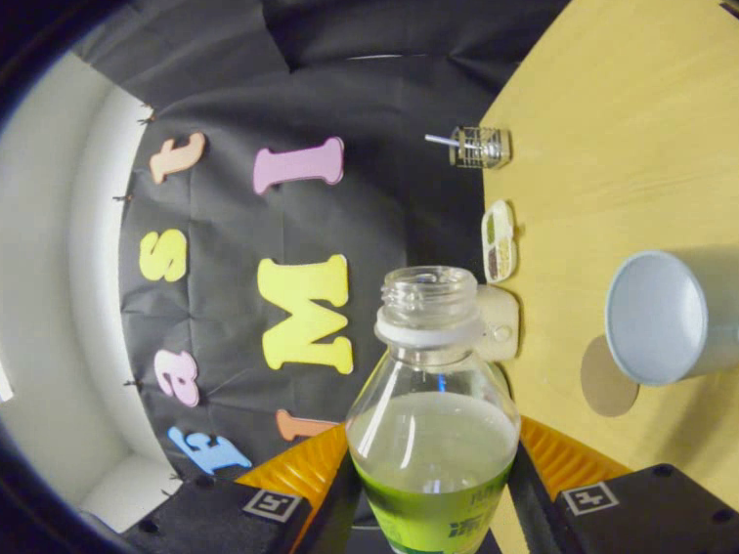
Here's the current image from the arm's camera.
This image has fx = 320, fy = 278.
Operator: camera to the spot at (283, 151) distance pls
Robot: 0.872 metres
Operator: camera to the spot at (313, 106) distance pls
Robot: 0.847 metres
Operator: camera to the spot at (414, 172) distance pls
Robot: 0.806 metres
